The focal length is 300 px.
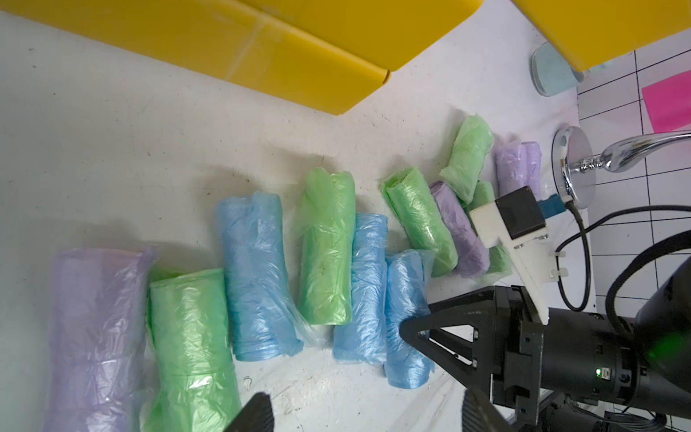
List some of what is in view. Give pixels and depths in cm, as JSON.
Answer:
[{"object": "purple roll", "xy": [91, 360], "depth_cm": 14.3}]

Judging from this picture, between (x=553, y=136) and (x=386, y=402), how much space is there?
20.98 inches

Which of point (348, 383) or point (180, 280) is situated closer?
point (180, 280)

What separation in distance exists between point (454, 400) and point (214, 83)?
0.36 meters

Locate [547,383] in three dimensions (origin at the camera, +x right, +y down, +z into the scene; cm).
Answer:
(14.1, 11.0, 19.7)

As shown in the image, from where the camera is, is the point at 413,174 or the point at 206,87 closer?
the point at 206,87

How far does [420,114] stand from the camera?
33.4 cm

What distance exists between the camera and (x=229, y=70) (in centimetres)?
20.0

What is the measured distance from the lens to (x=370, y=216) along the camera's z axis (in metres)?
0.24

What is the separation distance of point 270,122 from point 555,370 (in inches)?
10.29

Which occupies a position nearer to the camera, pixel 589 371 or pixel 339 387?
pixel 589 371

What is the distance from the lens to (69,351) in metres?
0.14

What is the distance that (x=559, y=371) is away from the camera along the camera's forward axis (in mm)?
192

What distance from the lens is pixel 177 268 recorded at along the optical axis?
0.620 ft

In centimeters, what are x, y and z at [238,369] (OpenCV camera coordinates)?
(-7.2, 9.9, 20.3)

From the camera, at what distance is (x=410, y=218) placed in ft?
0.92

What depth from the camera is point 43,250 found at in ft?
0.52

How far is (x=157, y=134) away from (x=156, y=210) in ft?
0.14
